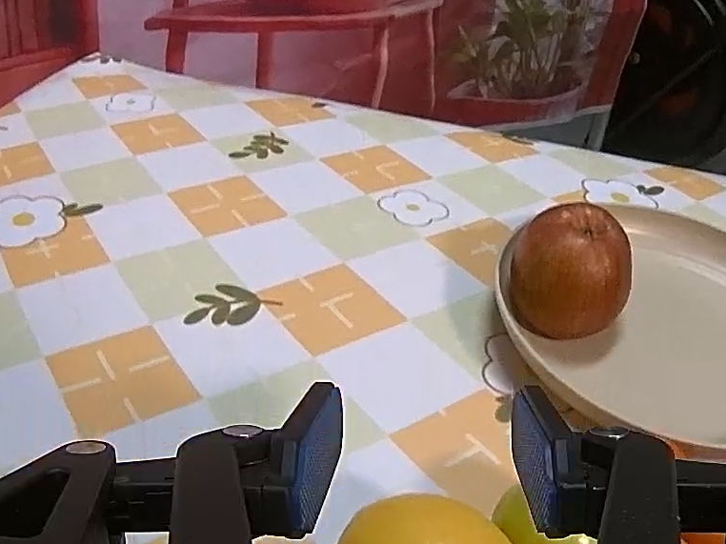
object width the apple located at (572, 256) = 5.8 cm.
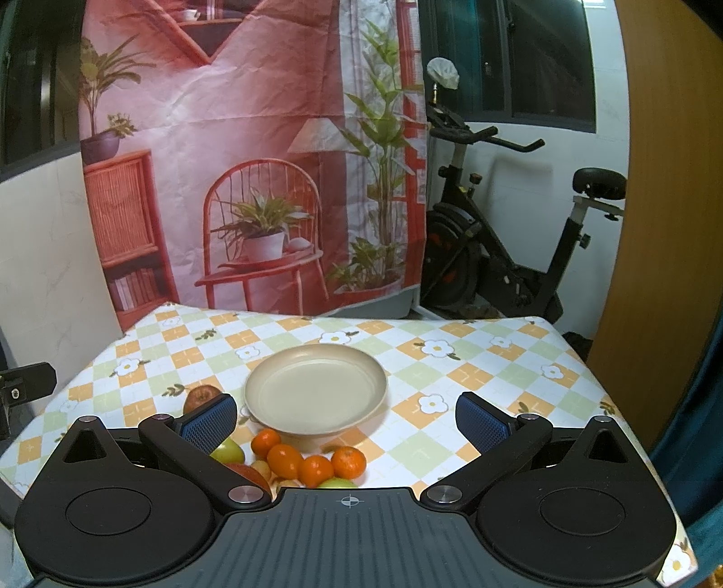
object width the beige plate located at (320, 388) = 19.4 cm.
